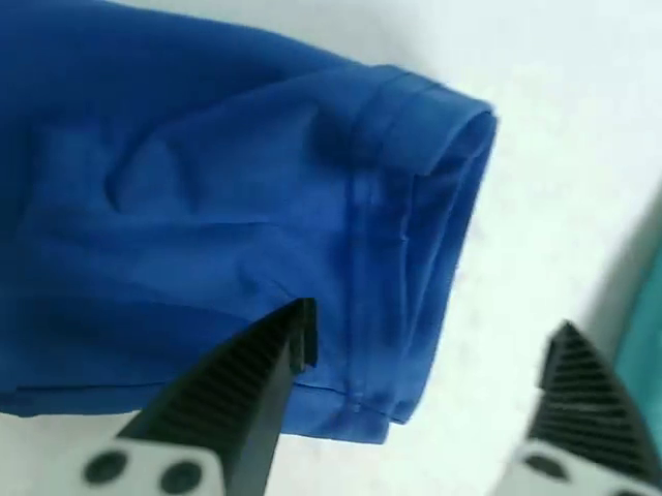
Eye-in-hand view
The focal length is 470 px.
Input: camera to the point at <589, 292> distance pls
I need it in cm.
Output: ~17.2cm
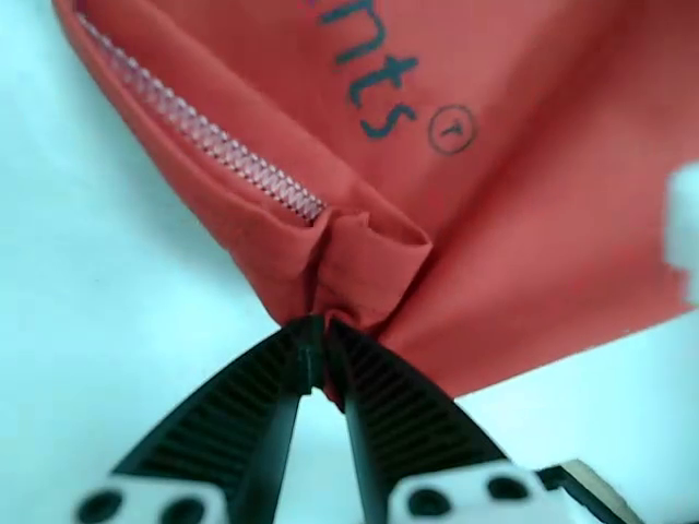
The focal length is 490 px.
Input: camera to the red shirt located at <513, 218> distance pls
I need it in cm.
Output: ~14.8cm
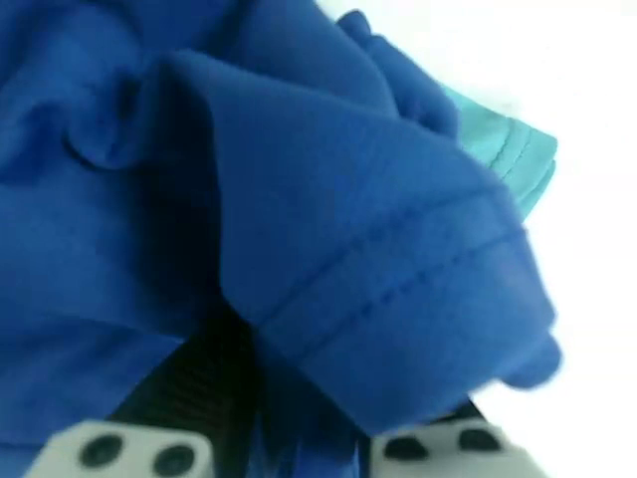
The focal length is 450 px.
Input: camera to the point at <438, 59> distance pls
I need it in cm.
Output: ~16.0cm
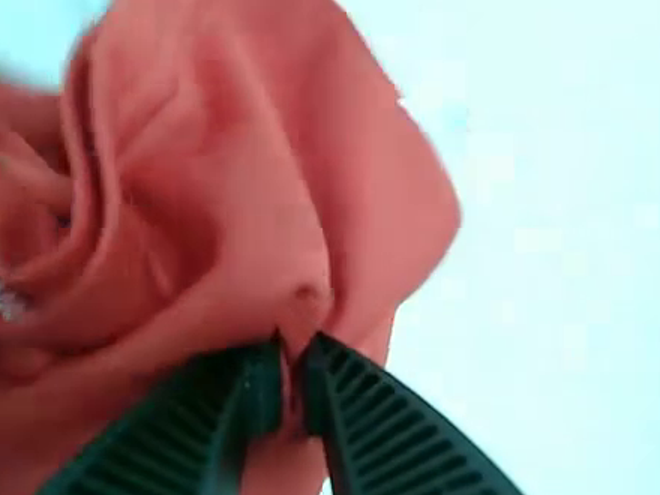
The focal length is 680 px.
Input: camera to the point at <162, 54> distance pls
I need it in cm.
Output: ~15.1cm
